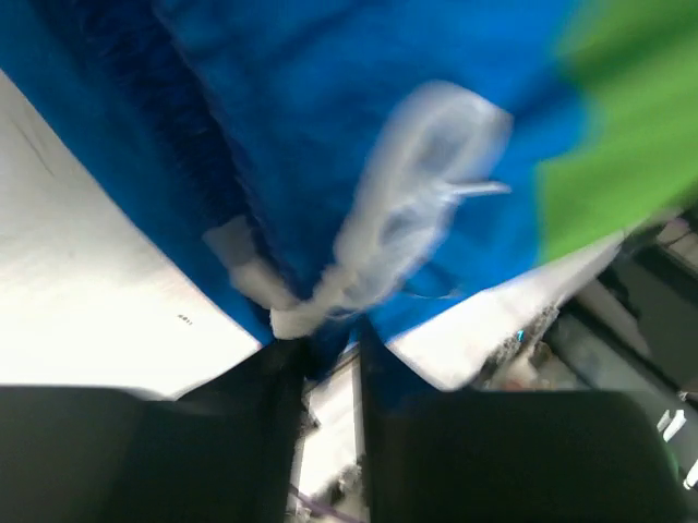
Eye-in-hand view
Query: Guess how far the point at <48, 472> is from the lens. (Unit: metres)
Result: 0.030 m, roughly.
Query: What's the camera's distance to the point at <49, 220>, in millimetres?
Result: Approximately 124 mm.
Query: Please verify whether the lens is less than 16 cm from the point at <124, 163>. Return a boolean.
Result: True
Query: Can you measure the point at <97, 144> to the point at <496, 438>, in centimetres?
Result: Roughly 12.0 cm in a straight line.
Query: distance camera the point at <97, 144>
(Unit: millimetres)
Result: 112 mm.
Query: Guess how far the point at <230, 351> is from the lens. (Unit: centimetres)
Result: The point at <230, 351> sits about 24.0 cm away.
